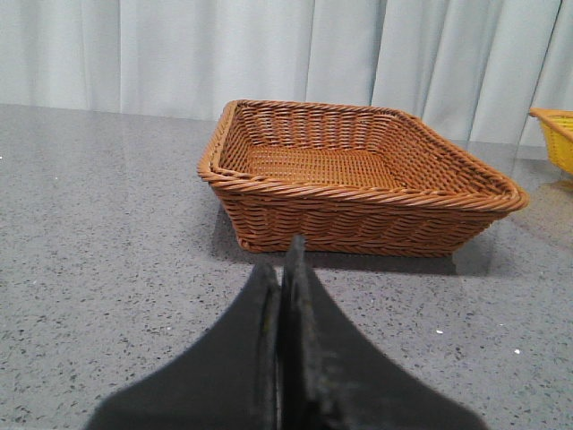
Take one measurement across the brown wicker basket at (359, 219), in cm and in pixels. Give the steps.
Real size: about 24.0 cm
Opposite edges: (198, 174), (516, 183)
Size in the image = sqrt((516 - 198)^2 + (183 - 174)^2) = 318 px
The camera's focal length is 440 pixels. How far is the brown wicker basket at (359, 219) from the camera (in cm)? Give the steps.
Distance = focal length * real size / size in the image = 440 * 24.0 / 318 = 33.2 cm
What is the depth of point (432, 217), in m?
0.308
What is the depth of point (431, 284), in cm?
31.8
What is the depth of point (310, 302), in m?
0.086
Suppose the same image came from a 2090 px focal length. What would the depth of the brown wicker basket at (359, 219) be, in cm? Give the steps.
Distance = focal length * real size / size in the image = 2090 * 24.0 / 318 = 157.7 cm
